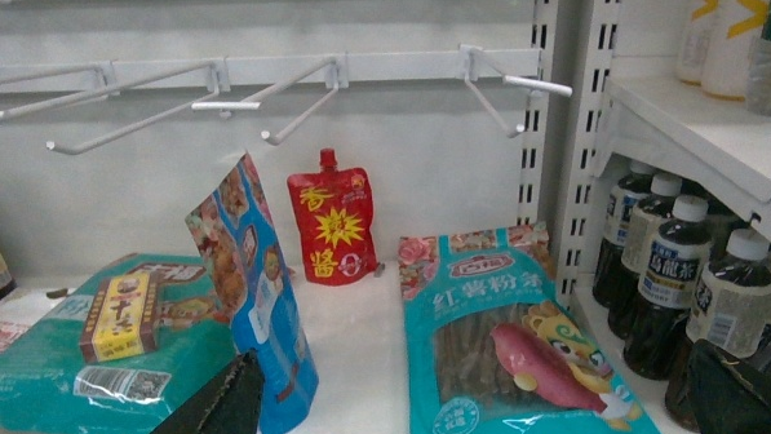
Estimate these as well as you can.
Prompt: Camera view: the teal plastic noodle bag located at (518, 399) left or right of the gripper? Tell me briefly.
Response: The answer is right.

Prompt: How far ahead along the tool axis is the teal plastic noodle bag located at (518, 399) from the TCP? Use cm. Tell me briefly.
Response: About 24.3 cm, forward only.

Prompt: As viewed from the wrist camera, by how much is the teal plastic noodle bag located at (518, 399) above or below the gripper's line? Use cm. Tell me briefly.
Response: 25.8 cm down in the tool frame.

